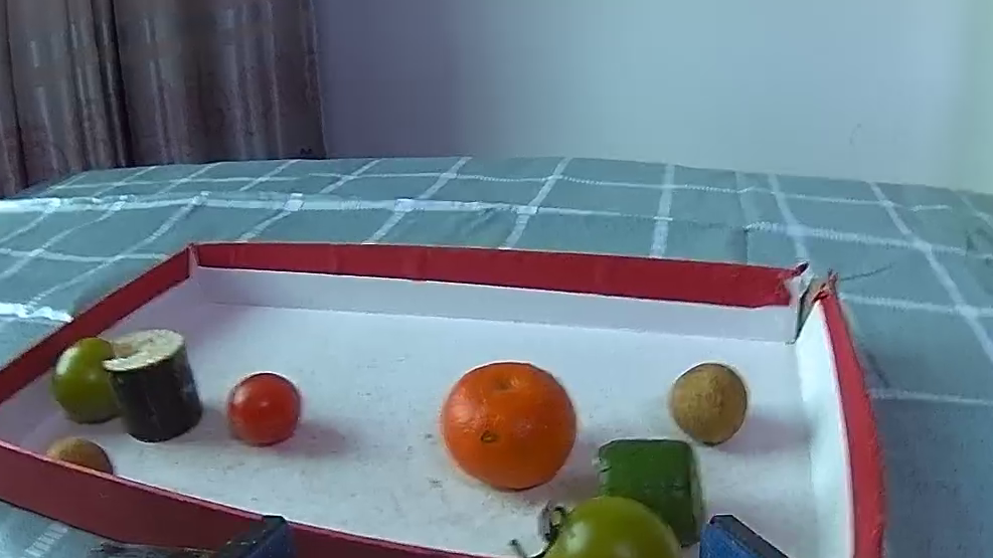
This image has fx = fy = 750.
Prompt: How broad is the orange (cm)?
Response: 4.4

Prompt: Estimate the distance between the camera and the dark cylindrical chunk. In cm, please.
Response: 26.6

